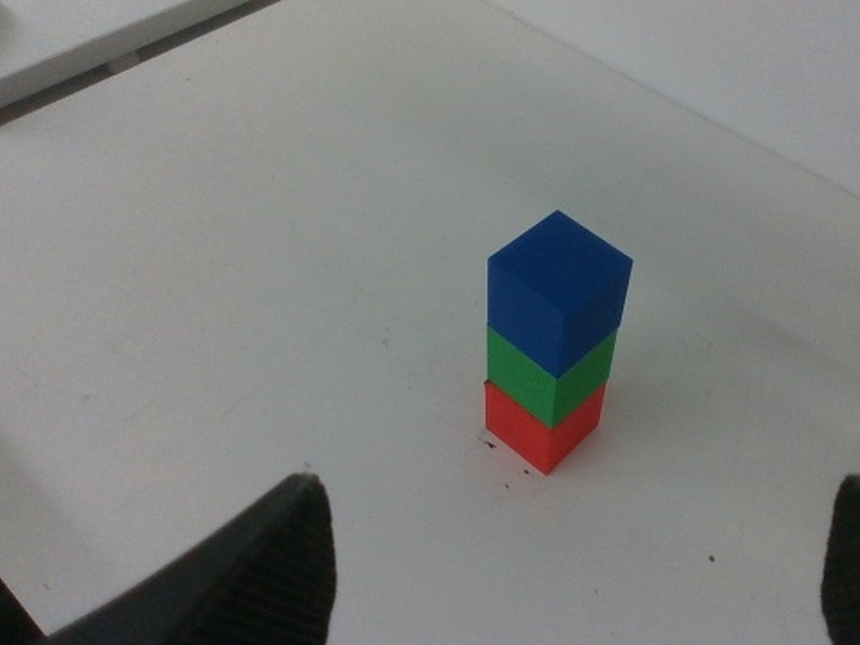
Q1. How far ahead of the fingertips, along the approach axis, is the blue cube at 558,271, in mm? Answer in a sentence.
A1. Projected onto the approach axis, the distance from the fingertips to the blue cube at 558,271 comes to 264 mm.

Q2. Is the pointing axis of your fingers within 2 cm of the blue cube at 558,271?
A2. no

